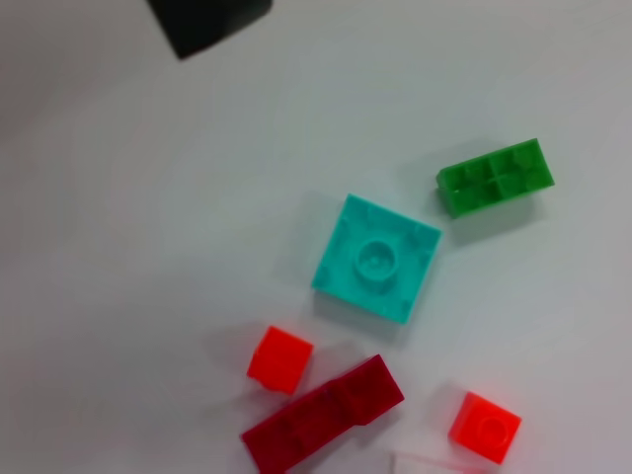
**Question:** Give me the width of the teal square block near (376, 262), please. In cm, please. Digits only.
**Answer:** 3.2

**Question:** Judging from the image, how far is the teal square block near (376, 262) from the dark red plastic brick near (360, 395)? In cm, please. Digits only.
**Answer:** 4.1

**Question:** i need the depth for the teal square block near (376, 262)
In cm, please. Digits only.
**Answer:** 19.0

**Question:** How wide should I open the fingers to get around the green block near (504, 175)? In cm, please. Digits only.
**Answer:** 1.6

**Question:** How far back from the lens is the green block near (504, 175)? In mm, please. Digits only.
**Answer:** 190

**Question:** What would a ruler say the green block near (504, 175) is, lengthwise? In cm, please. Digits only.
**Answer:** 3.3

